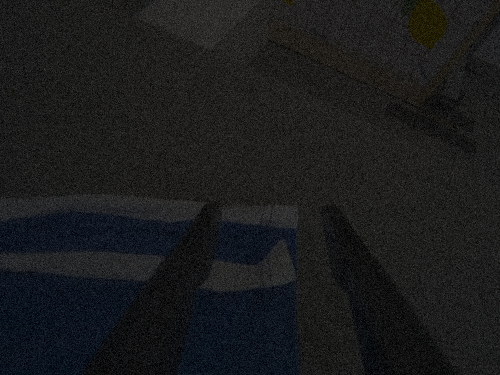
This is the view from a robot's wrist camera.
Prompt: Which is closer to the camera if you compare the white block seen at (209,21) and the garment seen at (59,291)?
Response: the garment

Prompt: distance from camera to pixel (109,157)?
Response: 0.194 m

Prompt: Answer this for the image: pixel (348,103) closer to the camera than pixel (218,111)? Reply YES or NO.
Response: NO

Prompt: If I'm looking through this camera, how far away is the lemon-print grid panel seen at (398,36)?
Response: 0.540 m

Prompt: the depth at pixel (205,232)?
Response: 0.092 m

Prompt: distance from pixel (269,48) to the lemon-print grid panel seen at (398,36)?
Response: 0.345 m

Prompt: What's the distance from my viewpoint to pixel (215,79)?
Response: 0.232 m

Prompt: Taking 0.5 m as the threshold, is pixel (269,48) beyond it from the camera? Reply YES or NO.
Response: YES

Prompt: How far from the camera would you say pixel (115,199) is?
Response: 0.172 m

